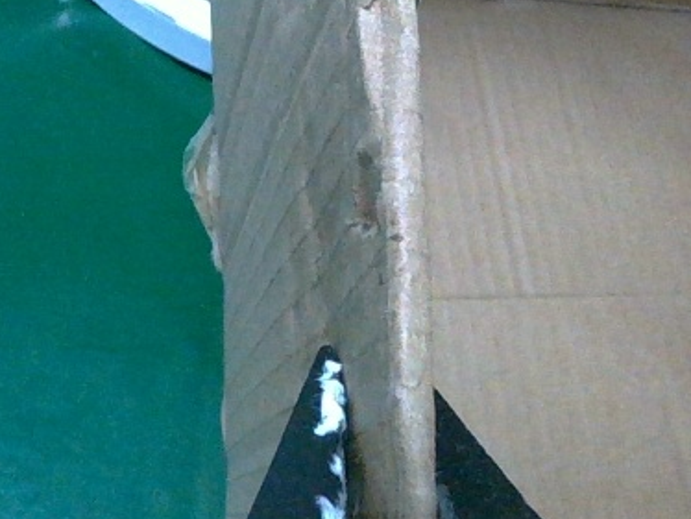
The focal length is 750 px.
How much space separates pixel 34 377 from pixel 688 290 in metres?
0.321

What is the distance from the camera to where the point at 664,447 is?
11.44 inches

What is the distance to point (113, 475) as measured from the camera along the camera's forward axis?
0.378m

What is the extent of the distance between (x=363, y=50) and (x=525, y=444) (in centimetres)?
22.3

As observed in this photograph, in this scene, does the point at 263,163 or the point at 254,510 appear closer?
the point at 254,510

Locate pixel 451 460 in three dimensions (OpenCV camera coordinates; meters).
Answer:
(0.010, 0.020, 0.075)

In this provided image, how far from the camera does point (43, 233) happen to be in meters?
0.445

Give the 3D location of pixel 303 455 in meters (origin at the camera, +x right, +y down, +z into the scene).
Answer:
(-0.004, 0.019, 0.074)

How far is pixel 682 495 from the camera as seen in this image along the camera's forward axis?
0.939ft

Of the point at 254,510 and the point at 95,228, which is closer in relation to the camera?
the point at 254,510

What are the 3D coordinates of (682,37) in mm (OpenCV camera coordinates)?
(165, -110, 370)

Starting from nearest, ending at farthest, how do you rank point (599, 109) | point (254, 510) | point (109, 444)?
1. point (254, 510)
2. point (599, 109)
3. point (109, 444)

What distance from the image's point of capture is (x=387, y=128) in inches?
3.05

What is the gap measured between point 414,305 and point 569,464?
0.739 ft

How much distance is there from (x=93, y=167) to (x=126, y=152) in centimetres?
2.6

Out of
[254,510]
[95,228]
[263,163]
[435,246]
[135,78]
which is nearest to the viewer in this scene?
[254,510]

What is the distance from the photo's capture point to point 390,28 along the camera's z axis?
80 millimetres

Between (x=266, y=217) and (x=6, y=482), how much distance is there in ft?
0.960

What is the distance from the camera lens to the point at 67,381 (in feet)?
1.307

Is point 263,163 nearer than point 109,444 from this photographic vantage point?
Yes

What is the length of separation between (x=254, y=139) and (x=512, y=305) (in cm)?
16.4

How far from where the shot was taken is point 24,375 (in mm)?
394

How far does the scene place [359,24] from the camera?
82 mm
